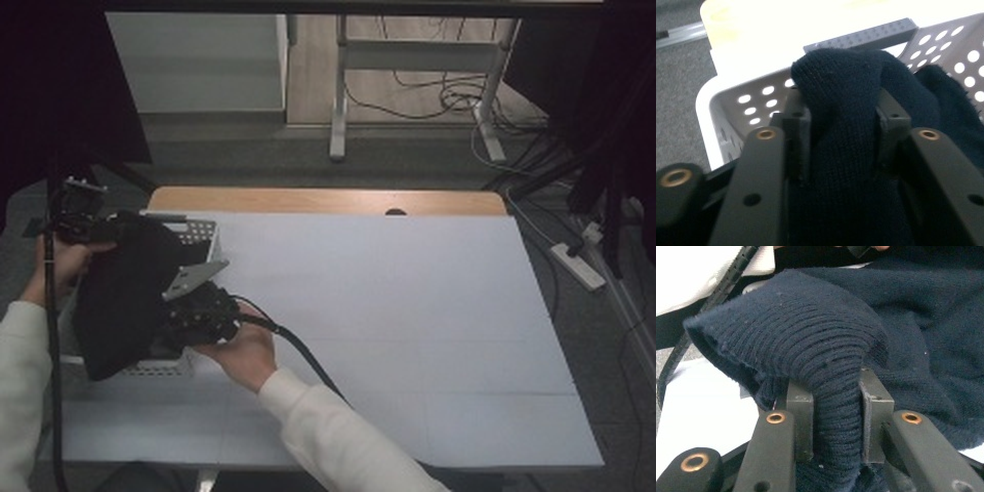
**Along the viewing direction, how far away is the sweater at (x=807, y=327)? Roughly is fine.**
Approx. 91mm.

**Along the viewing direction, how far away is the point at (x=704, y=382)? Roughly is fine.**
Approx. 244mm.

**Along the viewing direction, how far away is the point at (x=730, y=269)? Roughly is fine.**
Approx. 196mm.

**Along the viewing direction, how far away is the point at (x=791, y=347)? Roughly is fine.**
Approx. 88mm.

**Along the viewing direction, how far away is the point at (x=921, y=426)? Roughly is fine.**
Approx. 69mm.

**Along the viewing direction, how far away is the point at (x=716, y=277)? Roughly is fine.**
Approx. 203mm.

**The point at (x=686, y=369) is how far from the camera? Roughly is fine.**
Approx. 256mm.

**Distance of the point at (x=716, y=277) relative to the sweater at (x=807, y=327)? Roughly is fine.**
Approx. 159mm.

